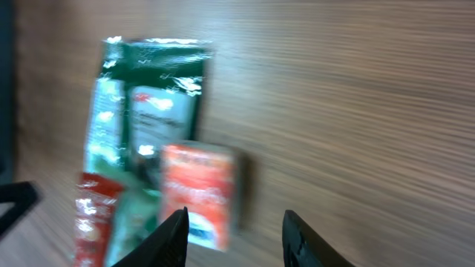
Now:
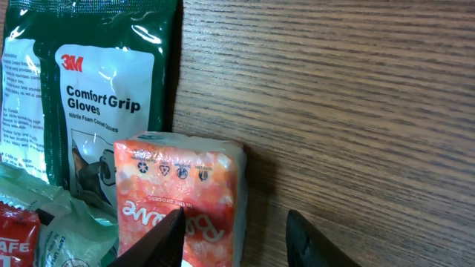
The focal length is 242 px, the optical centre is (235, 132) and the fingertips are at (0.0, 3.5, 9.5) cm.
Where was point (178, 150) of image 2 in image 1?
[202, 151]
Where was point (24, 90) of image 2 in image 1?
[108, 111]
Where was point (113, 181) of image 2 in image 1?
[163, 167]
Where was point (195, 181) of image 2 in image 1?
[210, 168]
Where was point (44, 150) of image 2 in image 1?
[119, 148]
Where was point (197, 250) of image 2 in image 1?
[209, 208]
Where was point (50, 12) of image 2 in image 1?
[129, 66]
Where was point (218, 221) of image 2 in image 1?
[223, 192]
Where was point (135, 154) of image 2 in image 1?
[177, 152]
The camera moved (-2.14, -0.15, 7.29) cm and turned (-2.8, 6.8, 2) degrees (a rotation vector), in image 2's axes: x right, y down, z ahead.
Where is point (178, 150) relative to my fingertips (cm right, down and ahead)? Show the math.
Match in image 1: (202, 151)
Lens distortion: small
Without the rotation = (202, 151) rotated by (2.8, -6.8, -2) degrees = (173, 141)
Disparity in y = 141 - 150 = -9 px, too small to triangulate
Depth: about 9.5 cm
Right of the camera = (x - centre x) * depth / focal length = (178 - 235) * 9.5 / 242 = -2.2 cm
Down from the camera = (y - centre y) * depth / focal length = (150 - 132) * 9.5 / 242 = 0.7 cm
From the fingertips = (right, down, depth) - fingertips = (-2.2, 0.7, 9.5) - (0.0, 3.5, 9.5) = (-2.2, -2.8, 0.0) cm
Between the fingers? no
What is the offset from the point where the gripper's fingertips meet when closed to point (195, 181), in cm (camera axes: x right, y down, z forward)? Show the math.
Match in image 1: (210, 168)
Lens distortion: small
Without the rotation = (210, 168) rotated by (2.8, -6.8, -2) degrees = (182, 158)
Disparity in y = 158 - 181 = -23 px
Pixels from centre = 158 - 132 = 26 px
Depth = (focal length * move down - pixels from centre * move ahead) / disparity = (242 * (-0.15) - 26 * 7.29) / (-23) = (-36.3 - 189.54) / (-23) = -225.84 / (-23) = 9.8 cm
Right of the camera = (x - centre x) * depth / focal length = (195 - 235) * 9.8 / 242 = -1.6 cm
Down from the camera = (y - centre y) * depth / focal length = (181 - 132) * 9.8 / 242 = 2.0 cm
From the fingertips = (right, down, depth) - fingertips = (-1.6, 2.0, 9.8) - (0.0, 3.5, 9.5) = (-1.6, -1.5, 0.3) cm
Between the fingers? maybe
